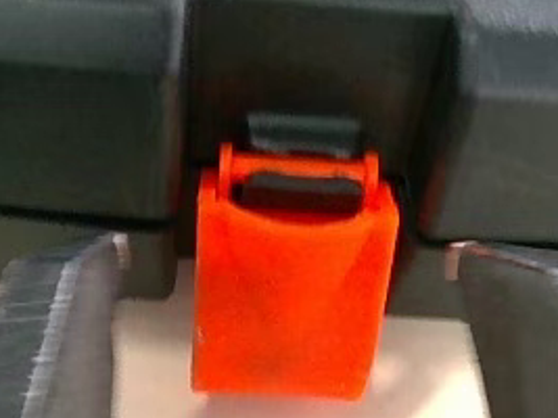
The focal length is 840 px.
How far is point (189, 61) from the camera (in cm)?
10.5
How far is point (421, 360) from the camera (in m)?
0.147
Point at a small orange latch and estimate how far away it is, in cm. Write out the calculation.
Position in the image: (289, 270)
Endpoints: (194, 269), (392, 277)
Size in the image = √((392 − 194)² + (277 − 269)²) = 198 px
Physical size ≈ 2.8 cm
Depth = focal length × physical size ÷ size in the image = 840 × 2.8 ÷ 198 = 11.9 cm
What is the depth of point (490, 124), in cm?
9.9
